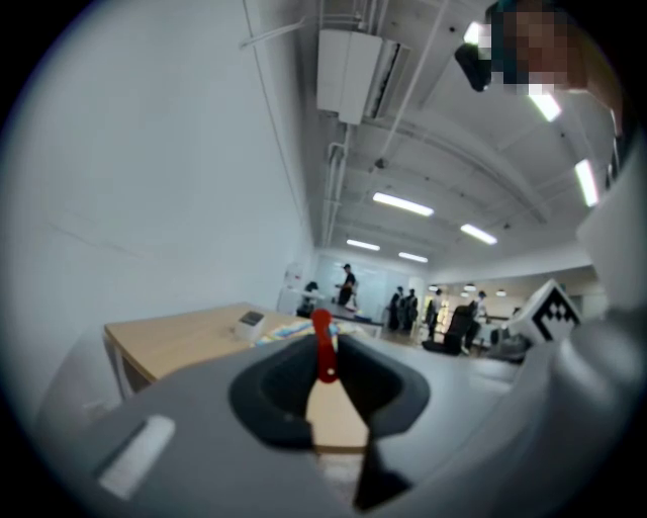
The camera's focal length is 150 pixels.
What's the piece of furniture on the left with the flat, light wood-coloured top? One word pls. Table
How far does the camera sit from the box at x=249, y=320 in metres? 0.60 metres
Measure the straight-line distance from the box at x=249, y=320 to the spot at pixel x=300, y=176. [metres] 2.12 metres
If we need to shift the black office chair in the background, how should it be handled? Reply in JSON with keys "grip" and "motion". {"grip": "hold the backrest firmly", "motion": "push slowly along the floor, keeping clear of the people nearby"}
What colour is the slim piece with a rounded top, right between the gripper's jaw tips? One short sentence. It's red.
